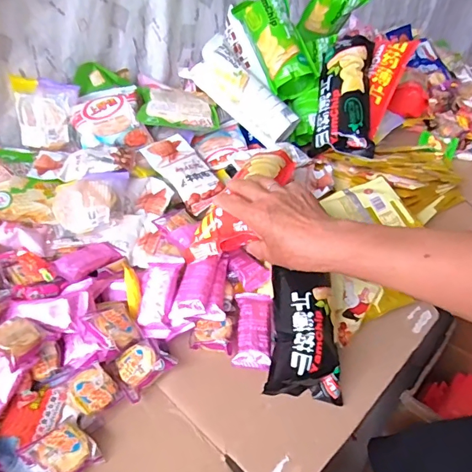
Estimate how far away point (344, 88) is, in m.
0.707
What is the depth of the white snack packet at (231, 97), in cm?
74.3
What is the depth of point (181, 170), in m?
0.639
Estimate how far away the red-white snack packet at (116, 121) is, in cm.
68.2
